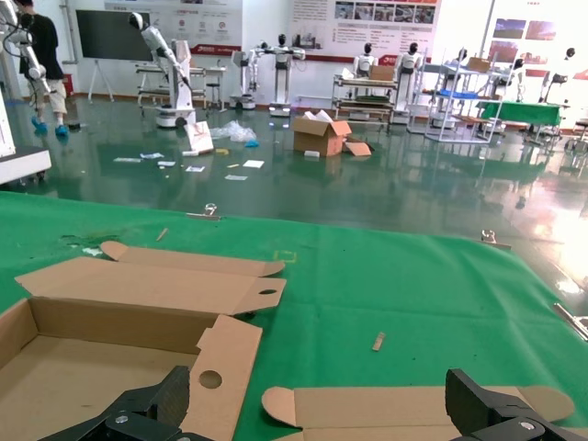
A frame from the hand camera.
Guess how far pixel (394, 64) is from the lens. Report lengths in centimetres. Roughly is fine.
532
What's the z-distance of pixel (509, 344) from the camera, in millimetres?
459
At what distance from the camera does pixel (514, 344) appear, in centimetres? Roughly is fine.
46
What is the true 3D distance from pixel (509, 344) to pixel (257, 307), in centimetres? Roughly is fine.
33
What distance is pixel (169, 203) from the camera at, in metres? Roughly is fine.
2.71
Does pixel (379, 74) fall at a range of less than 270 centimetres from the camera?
No.
